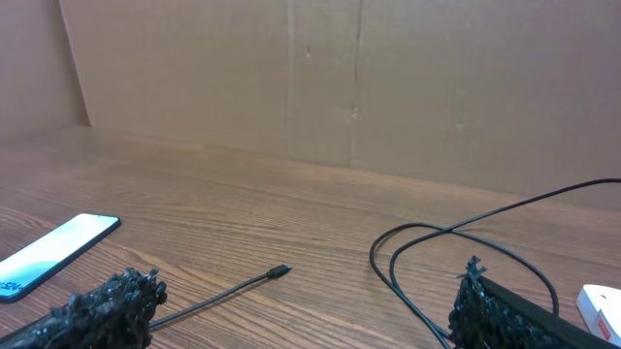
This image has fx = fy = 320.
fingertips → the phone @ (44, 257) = 0.44 m
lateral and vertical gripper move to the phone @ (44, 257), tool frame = 0.33 m left and 0.18 m down
